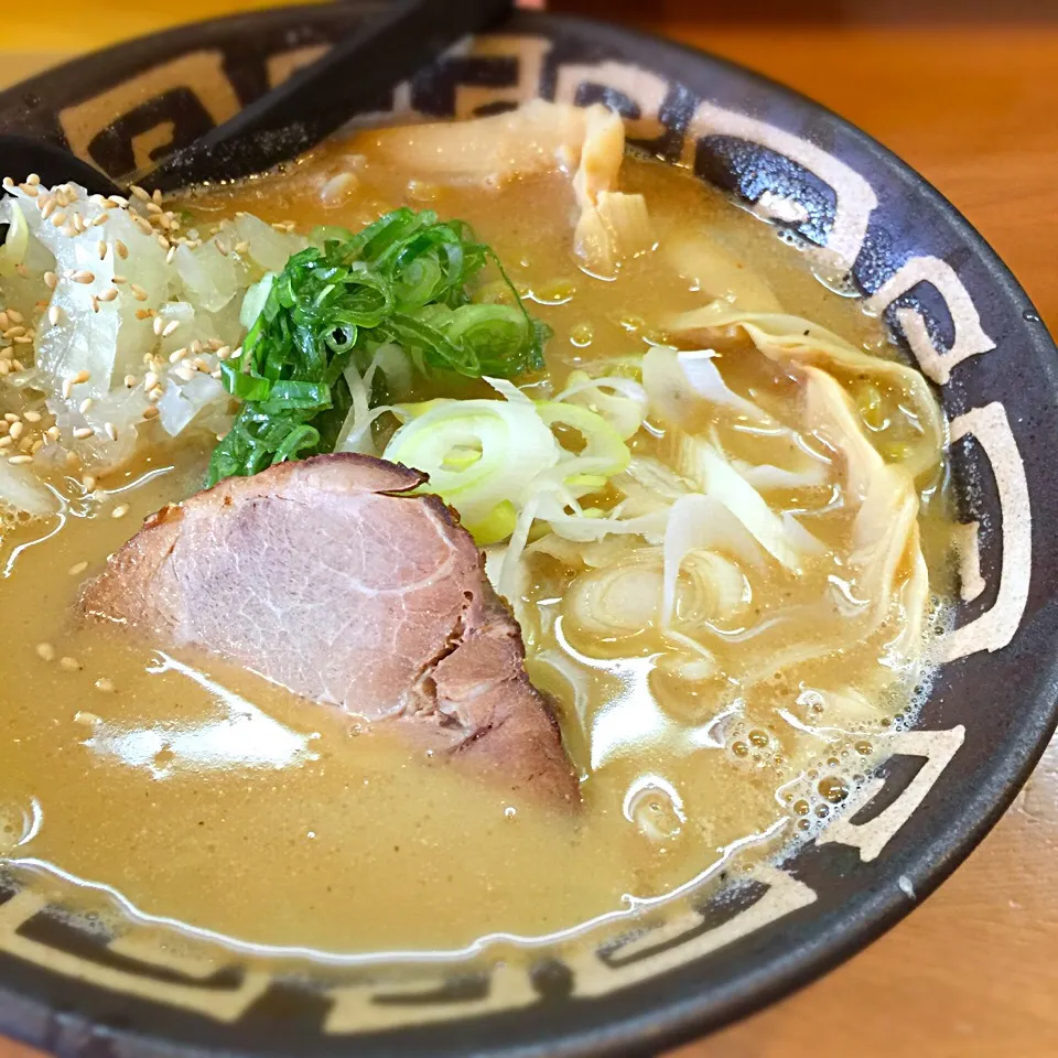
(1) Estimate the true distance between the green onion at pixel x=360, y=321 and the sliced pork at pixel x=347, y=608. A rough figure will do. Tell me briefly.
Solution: 2 inches
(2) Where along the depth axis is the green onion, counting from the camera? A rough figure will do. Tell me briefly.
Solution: 11 inches from the camera.
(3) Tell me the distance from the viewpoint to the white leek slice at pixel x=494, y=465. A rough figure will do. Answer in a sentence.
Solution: It's 10 inches away.
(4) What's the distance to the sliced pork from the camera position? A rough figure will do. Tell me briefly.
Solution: 10 inches, roughly.
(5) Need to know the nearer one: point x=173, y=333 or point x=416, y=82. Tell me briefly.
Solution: point x=173, y=333
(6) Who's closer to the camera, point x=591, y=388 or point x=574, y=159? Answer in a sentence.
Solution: That's point x=591, y=388.
